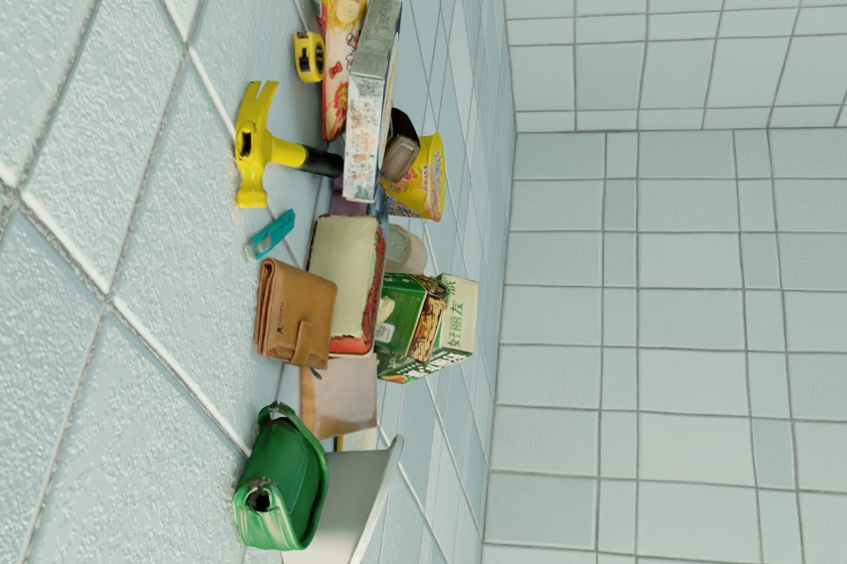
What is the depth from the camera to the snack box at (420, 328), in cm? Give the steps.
Edge pixels: (403, 273), (403, 383)
Physical size across the line of sight ≈ 16.6 cm
Size in pixels = 383 − 273 = 110 px
Focal length ≈ 910 px
Depth = focal length × physical size ÷ size in pixels = 910 × 16.6 ÷ 110 = 137.3 cm
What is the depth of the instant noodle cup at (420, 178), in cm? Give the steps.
Edge pixels: (435, 132), (435, 222)
Physical size across the line of sight ≈ 13.8 cm
Size in pixels = 222 − 132 = 90 px
Depth = focal length × physical size ÷ size in pixels = 910 × 13.8 ÷ 90 = 139.5 cm
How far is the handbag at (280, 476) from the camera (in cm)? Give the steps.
Edge pixels: (292, 408), (249, 547)
Physical size across the line of sight ≈ 15.0 cm
Size in pixels = √((292 − 249)² + (547 − 408)²) = 145 px
Depth = focal length × physical size ÷ size in pixels = 910 × 15.0 ÷ 145 = 94.1 cm
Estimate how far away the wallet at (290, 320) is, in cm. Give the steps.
Edge pixels: (295, 266), (295, 366)
Physical size across the line of sight ≈ 10.9 cm
Size in pixels = 366 − 266 = 100 px
Depth = focal length × physical size ÷ size in pixels = 910 × 10.9 ÷ 100 = 99.2 cm
